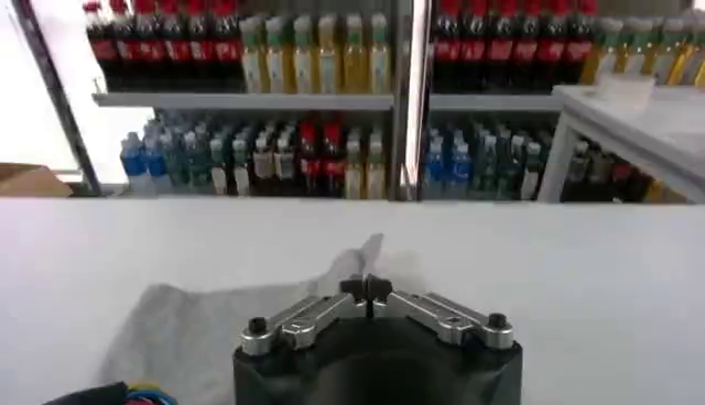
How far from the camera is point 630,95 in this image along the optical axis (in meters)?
0.73

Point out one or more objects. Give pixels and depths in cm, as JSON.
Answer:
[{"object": "grey cloth", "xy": [208, 314], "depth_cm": 23.3}]

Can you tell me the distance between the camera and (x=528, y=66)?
1.00 metres

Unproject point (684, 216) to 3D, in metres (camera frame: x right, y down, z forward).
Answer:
(0.310, 0.006, 0.342)

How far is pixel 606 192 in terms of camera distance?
3.742ft

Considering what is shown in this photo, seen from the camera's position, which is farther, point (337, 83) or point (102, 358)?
point (337, 83)

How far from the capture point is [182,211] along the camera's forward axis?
0.34 metres

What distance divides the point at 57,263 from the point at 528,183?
115.7 cm

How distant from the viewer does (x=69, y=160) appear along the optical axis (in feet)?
6.34

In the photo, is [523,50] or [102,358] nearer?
[102,358]

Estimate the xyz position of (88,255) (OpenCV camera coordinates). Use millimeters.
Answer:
(-211, 36, 284)

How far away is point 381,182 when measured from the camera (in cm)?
116.4

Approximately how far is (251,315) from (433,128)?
3.737 ft

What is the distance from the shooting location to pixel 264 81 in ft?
3.44

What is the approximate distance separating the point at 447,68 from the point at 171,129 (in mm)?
887

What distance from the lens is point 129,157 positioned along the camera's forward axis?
1.16 meters

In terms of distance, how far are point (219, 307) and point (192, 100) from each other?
0.97m
